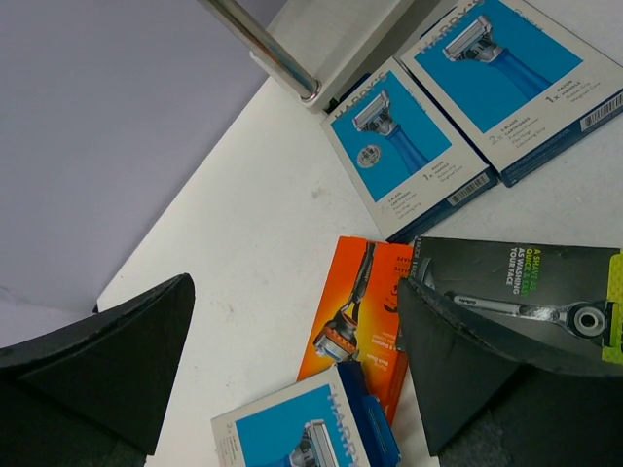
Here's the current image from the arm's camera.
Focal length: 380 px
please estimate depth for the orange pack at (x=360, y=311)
The orange pack at (x=360, y=311) lies at roughly 368 millimetres from the camera.
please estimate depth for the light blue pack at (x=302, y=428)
The light blue pack at (x=302, y=428) lies at roughly 333 millimetres from the camera.
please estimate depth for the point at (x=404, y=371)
The point at (x=404, y=371) lies at roughly 345 millimetres from the camera.
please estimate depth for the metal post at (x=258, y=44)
The metal post at (x=258, y=44) lies at roughly 390 millimetres from the camera.
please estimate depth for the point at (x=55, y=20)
The point at (x=55, y=20) lies at roughly 461 millimetres from the camera.
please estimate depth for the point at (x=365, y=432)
The point at (x=365, y=432) lies at roughly 296 millimetres from the camera.
